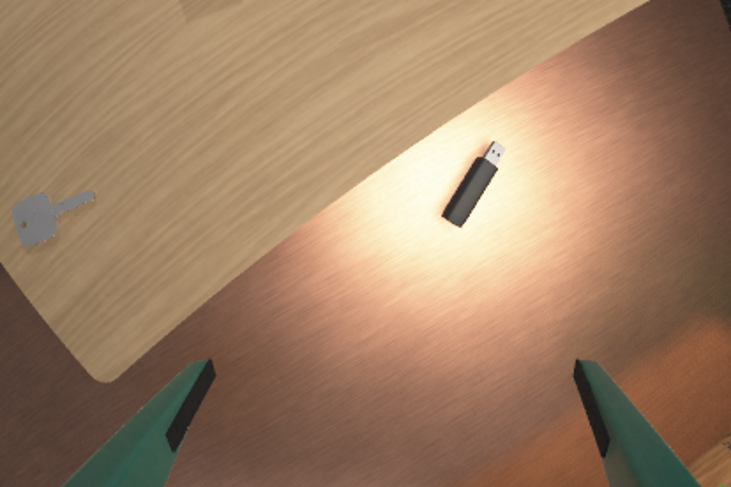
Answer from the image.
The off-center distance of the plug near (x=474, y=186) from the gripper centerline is 3.1 centimetres to the right.
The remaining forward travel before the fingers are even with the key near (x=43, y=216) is 12.6 centimetres.
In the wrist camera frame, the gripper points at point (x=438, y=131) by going up.
